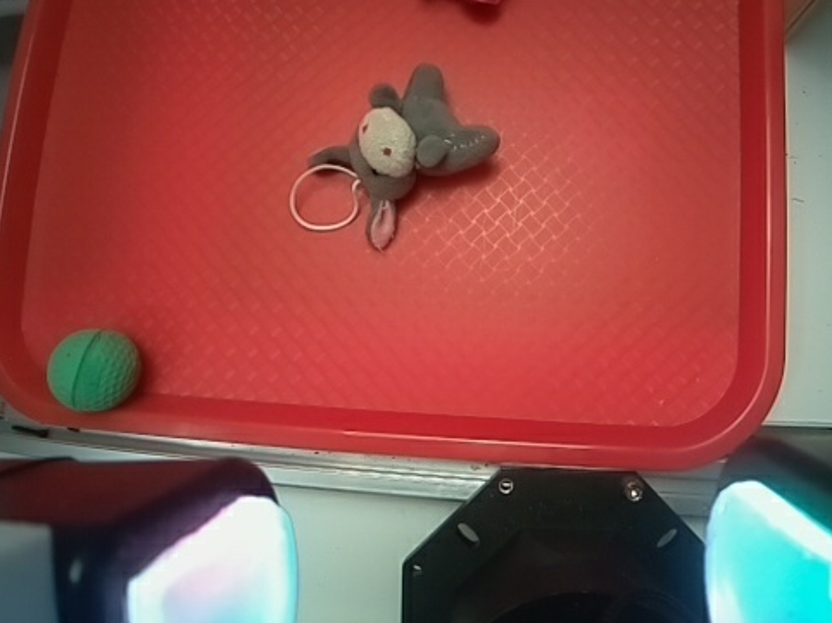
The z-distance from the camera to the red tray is 11 in.
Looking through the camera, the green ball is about 10 in away.
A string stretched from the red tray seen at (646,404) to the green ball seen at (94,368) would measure 11 in.
